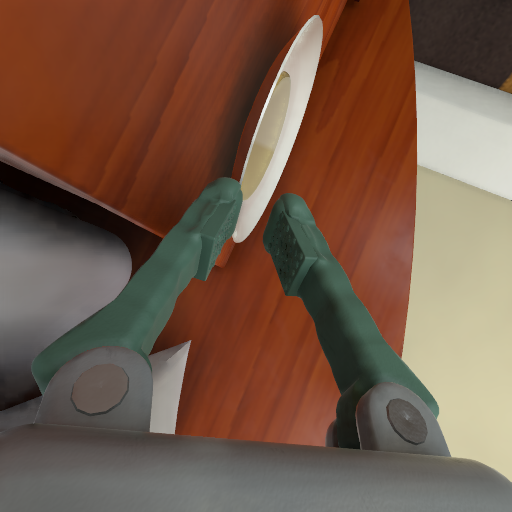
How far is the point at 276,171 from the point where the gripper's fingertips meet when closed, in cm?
15.8

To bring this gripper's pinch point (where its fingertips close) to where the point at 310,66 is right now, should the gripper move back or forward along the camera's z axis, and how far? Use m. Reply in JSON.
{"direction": "forward", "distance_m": 0.082}

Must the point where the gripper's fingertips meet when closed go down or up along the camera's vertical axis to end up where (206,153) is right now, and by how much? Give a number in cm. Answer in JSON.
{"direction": "up", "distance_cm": 3.0}

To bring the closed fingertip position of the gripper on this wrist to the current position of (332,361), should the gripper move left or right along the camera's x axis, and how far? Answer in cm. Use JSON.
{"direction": "right", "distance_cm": 2.5}

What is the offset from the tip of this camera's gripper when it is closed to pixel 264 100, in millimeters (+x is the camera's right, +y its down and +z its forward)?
(5, -55, 2)

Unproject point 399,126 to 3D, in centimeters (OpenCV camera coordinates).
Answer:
(16.4, -14.8, 32.5)

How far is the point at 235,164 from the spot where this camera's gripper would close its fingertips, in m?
0.041

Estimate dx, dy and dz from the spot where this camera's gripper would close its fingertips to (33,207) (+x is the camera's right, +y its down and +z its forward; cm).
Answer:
(-13.5, -1.0, 4.0)

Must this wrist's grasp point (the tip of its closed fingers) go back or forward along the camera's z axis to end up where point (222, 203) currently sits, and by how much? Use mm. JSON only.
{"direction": "back", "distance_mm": 21}

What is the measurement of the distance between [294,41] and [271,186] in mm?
147

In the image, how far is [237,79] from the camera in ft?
0.454

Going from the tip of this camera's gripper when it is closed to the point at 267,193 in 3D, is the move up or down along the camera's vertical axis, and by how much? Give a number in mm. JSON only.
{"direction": "up", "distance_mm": 41}

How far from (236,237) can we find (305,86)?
13.9cm

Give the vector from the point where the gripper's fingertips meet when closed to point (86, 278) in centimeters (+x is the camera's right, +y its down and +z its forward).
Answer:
(-12.4, 3.7, 7.6)

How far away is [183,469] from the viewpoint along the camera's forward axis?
0.121 ft

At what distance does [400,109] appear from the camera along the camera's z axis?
328 millimetres

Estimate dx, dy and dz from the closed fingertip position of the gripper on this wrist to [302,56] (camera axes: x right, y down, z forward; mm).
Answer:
(33, -118, 62)

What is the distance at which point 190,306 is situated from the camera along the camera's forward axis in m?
0.309

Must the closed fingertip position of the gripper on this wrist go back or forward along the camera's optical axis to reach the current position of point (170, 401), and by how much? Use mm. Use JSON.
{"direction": "forward", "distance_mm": 65}
